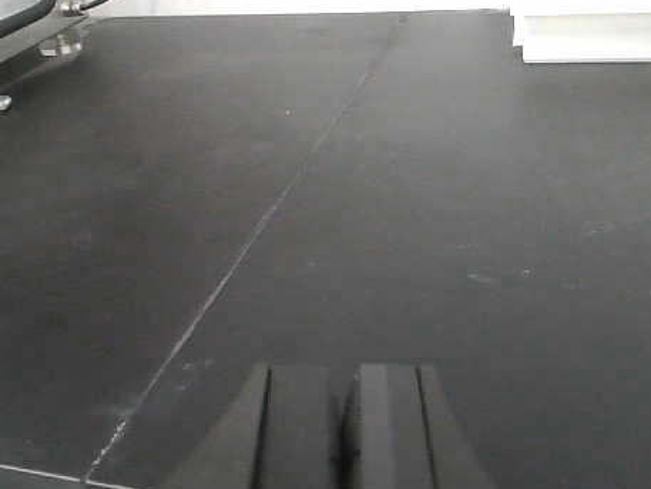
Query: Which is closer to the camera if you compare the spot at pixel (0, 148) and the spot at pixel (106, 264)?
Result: the spot at pixel (106, 264)
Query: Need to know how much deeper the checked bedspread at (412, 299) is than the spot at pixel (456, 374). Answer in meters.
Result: I can't find the checked bedspread in this picture.
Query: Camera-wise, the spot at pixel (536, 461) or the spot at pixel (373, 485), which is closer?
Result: the spot at pixel (373, 485)
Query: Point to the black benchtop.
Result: (507, 210)
